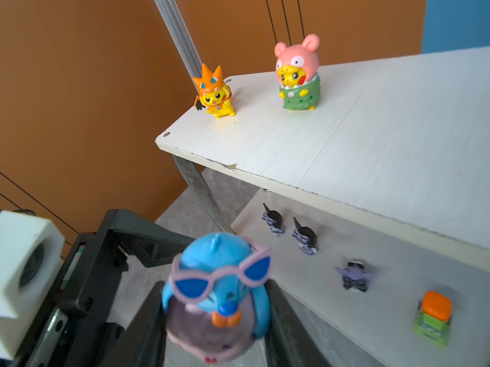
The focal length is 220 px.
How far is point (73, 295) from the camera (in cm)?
13.9
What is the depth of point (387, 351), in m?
0.286
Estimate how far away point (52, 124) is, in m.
0.577
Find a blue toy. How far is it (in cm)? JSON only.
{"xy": [215, 297], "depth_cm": 7.0}
